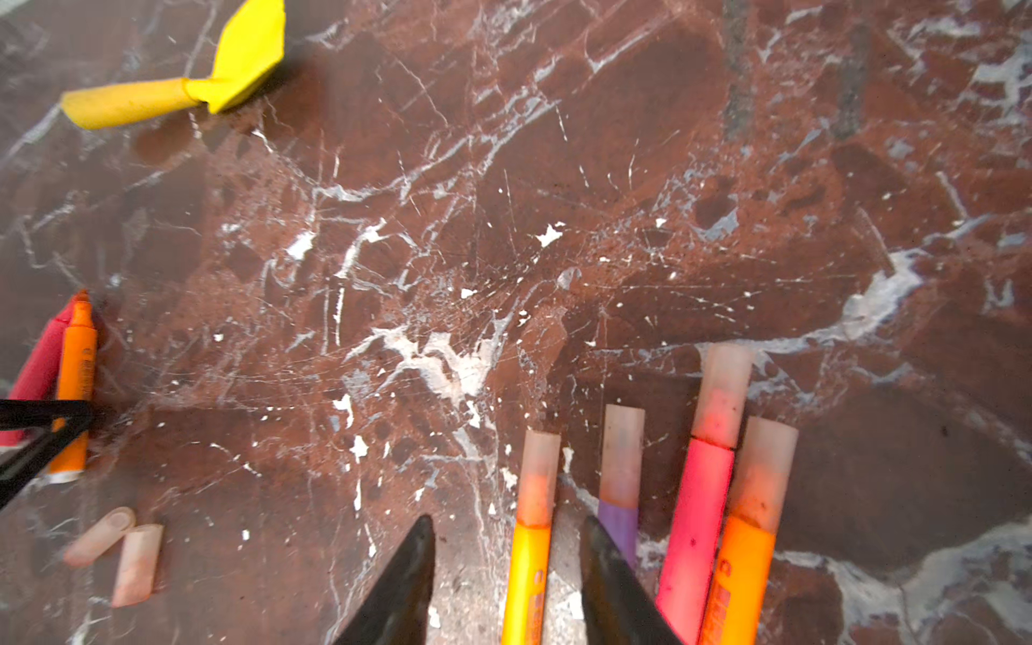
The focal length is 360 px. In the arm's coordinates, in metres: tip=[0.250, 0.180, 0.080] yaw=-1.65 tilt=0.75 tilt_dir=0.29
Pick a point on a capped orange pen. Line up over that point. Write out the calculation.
Capped orange pen: pixel (524, 581)
Spot straight below the gripper: (545, 487)
Gap right in the image ≈ -0.009 m
Gap up in the image ≈ -0.033 m
Image right, in the arm's axes = (cos(yaw), sin(yaw)) = (cos(-1.65), sin(-1.65)) = (-0.079, -0.997)
Image up, in the arm's axes = (-sin(yaw), cos(yaw)) = (0.997, -0.079)
Move = gap right × image right + gap up × image up = -0.009 × (-0.079, -0.997) + (-0.033) × (0.997, -0.079) = (-0.032, 0.012) m
Target = tip + move = (0.250, 0.180) + (-0.032, 0.012) = (0.218, 0.192) m
Distance to move = √((-0.032)² + 0.012²) = 0.034 m
Already lined up (within 0.02 m)? 0.034 ≥ 0.02, so no
